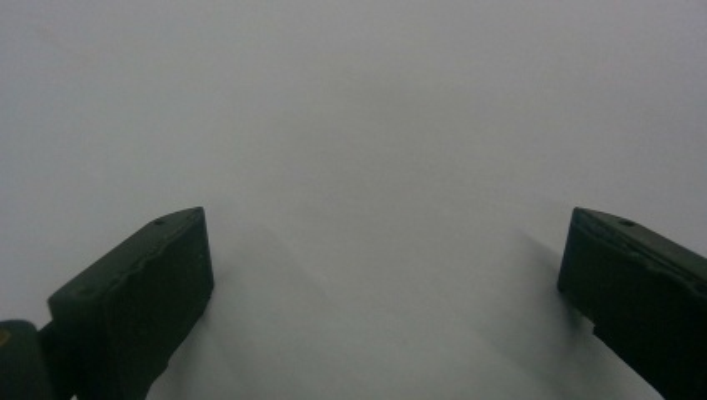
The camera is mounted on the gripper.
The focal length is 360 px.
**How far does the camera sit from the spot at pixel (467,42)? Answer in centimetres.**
13.7

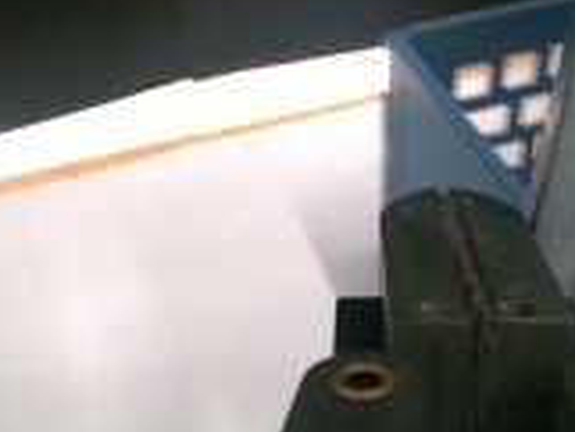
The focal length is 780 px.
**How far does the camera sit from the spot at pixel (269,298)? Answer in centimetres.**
27.3

